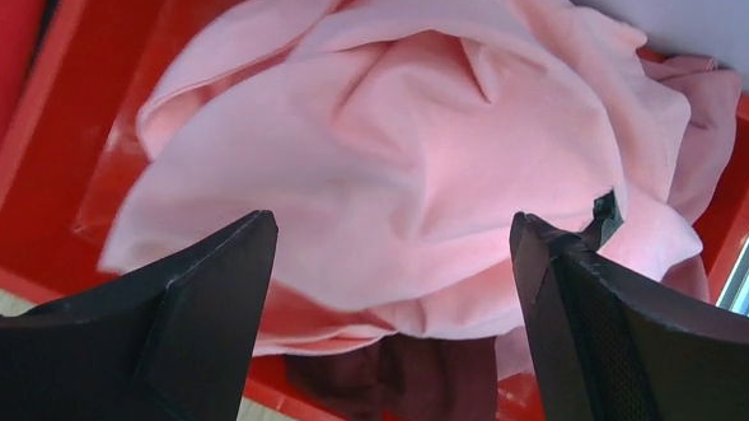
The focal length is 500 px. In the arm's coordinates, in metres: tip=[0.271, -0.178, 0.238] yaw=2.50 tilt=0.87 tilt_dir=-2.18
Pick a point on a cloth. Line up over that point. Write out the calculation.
Cloth: at (407, 97)
Spot straight below the gripper: (396, 209)
Gap right in the image ~ 0.004 m
Gap up in the image ~ 0.043 m
Image right, in the arm's axes = (cos(yaw), sin(yaw)) = (cos(2.50), sin(2.50)) = (-0.801, 0.598)
Image up, in the arm's axes = (-sin(yaw), cos(yaw)) = (-0.598, -0.801)
Move = gap right * image right + gap up * image up = 0.004 * (-0.801, 0.598) + 0.043 * (-0.598, -0.801) = (-0.029, -0.032) m
Target = tip + move = (0.271, -0.178) + (-0.029, -0.032) = (0.242, -0.210) m
Distance to move = sqrt((-0.029)**2 + (-0.032)**2) = 0.043 m
Already lined up (within 0.02 m)? 0.043 >= 0.02, so no
